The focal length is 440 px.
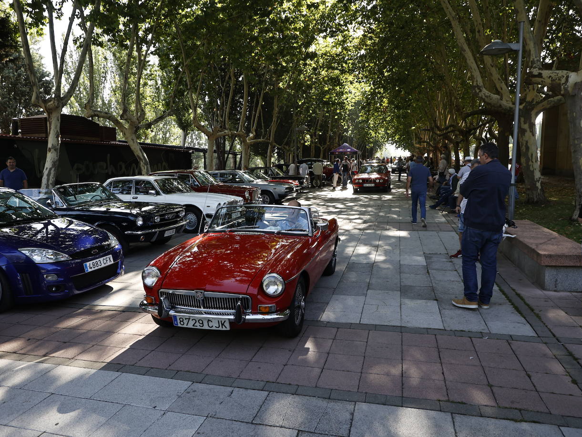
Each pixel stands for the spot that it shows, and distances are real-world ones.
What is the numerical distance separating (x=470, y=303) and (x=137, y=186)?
857 centimetres

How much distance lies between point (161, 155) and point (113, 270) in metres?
19.9

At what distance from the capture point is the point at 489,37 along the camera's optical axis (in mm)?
16461

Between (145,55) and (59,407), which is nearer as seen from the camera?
(59,407)

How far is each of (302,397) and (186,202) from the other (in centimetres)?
835

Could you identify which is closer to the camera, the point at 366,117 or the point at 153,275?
the point at 153,275

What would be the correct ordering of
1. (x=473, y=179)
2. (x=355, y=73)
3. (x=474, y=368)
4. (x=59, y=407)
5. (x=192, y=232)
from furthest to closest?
(x=355, y=73)
(x=192, y=232)
(x=473, y=179)
(x=474, y=368)
(x=59, y=407)

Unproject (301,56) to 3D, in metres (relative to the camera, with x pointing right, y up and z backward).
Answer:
(0.54, 8.05, -21.67)

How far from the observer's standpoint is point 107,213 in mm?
8587

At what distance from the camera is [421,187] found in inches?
448

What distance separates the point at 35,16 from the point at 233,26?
269 inches

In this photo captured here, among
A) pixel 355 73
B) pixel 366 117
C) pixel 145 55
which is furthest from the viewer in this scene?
pixel 366 117

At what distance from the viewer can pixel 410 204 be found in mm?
17513

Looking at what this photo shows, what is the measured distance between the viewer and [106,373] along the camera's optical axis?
154 inches

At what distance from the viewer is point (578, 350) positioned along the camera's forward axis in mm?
4292

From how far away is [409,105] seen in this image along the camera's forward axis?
76.8ft

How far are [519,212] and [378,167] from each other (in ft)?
44.8

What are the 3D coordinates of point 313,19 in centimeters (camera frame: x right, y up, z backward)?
(108, 939, -2061)

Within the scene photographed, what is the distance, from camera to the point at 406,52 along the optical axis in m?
19.4

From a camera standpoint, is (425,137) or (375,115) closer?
(375,115)

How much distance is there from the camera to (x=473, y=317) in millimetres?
5212

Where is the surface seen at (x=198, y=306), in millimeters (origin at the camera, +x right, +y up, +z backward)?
(-928, -872, -4321)

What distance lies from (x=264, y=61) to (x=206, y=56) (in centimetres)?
396
